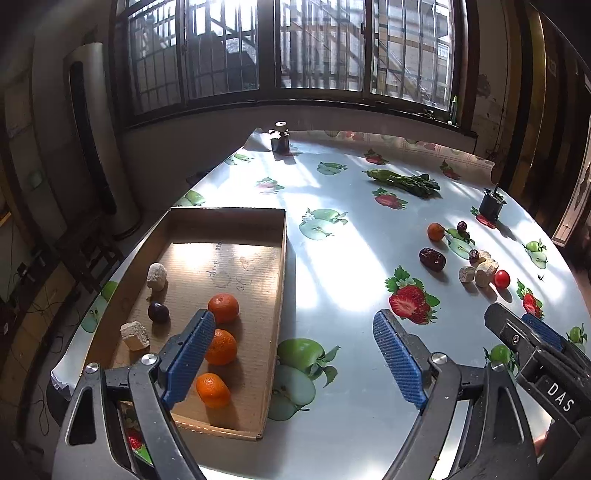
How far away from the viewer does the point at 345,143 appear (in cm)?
66.7

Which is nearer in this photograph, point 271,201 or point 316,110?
point 271,201

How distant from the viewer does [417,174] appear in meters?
0.56

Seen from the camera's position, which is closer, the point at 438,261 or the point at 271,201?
the point at 438,261

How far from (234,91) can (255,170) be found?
119.5 cm

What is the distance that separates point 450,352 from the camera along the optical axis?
0.644 feet

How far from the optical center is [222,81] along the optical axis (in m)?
1.26

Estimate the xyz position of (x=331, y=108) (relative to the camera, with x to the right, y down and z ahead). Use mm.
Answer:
(214, -806, 1117)

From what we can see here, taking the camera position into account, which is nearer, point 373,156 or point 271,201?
point 271,201

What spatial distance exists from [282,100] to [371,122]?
539 millimetres

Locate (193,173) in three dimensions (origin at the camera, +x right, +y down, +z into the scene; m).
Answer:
(-0.763, -0.571, 1.531)

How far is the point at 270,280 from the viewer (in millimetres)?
283

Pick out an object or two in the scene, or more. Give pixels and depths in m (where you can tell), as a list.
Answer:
- cardboard box (278, 281)
- dark round fruit (158, 312): 0.218 m
- pale block (135, 335): 0.183 m

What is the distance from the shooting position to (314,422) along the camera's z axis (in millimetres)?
159

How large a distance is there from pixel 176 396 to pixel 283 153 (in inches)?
27.49

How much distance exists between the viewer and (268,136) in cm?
70.6

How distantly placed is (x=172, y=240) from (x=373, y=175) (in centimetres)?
45.1

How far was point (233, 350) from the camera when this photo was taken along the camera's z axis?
0.19 metres
